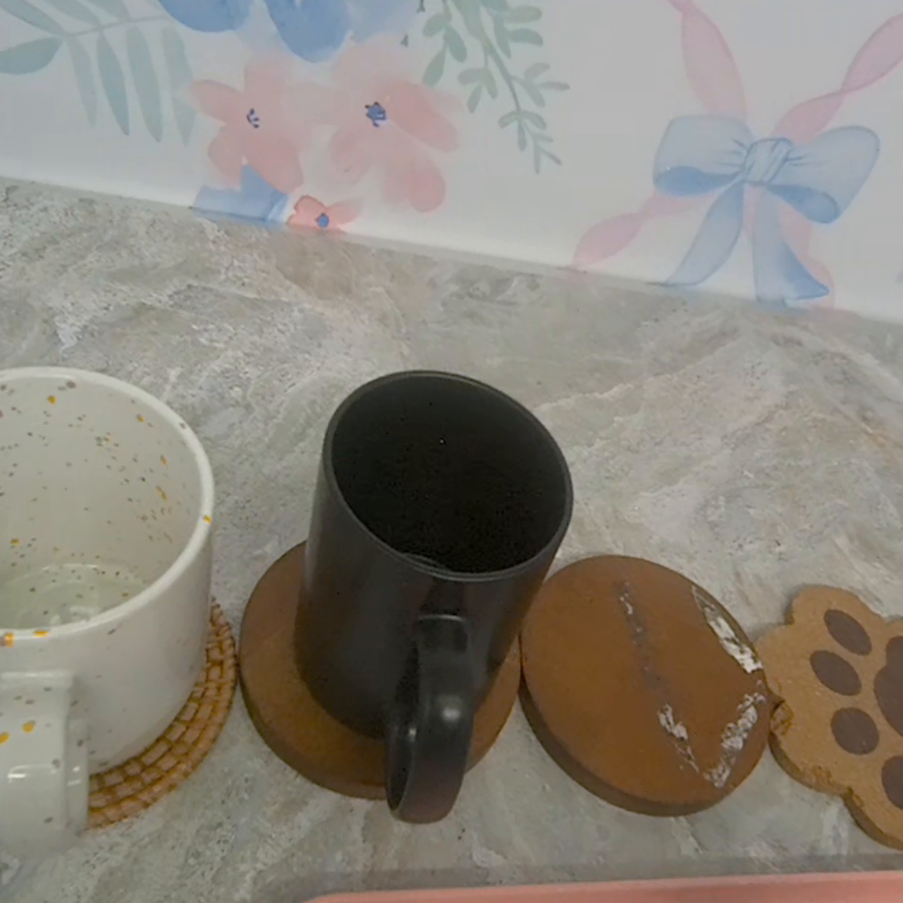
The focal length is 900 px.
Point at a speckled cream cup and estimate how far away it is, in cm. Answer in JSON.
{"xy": [38, 470], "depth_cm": 29.0}
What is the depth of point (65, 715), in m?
0.222
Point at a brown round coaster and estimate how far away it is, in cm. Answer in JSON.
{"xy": [648, 688], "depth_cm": 36.7}
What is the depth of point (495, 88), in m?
0.501
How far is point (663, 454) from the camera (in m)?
0.470
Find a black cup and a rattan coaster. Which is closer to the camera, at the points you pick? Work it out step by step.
Black cup: pixel (441, 497), depth ≈ 33.5 cm
Rattan coaster: pixel (145, 778), depth ≈ 29.9 cm
Comparison: 29.9 < 33.5
Answer: rattan coaster
